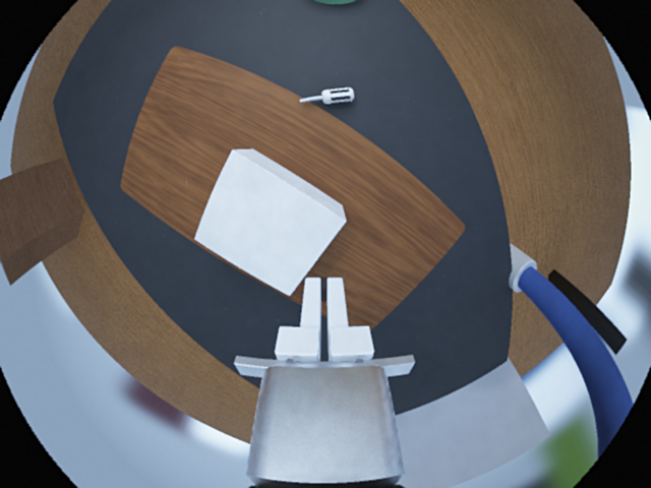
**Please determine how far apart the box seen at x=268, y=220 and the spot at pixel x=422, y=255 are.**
About 26.3 centimeters.

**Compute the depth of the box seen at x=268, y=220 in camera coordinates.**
About 24.7 centimeters.

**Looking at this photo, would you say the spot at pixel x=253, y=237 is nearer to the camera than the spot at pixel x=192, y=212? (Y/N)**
Y.

